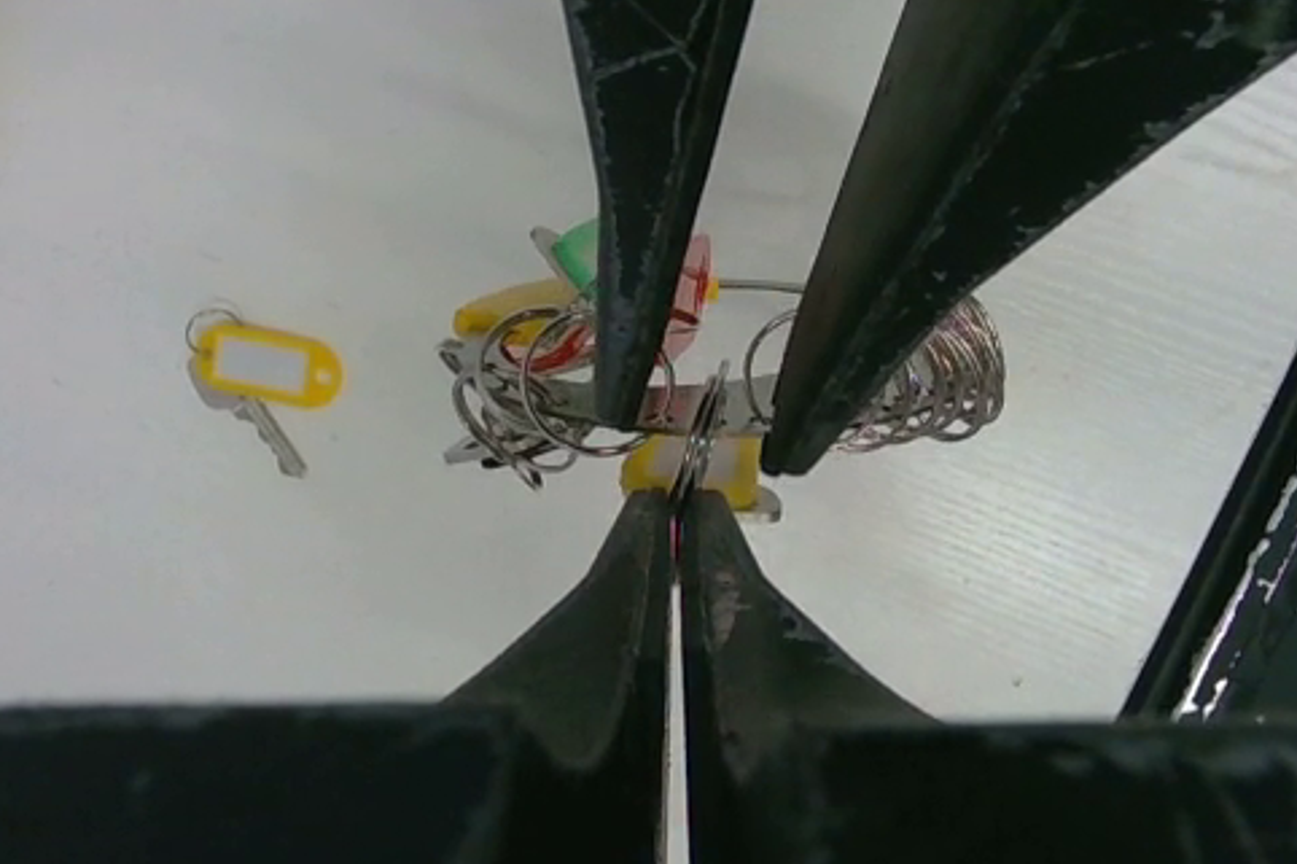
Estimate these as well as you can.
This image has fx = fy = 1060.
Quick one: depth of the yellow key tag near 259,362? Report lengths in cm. 34 centimetres
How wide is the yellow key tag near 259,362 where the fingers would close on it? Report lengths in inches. 1 inch
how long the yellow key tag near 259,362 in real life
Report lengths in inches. 2 inches
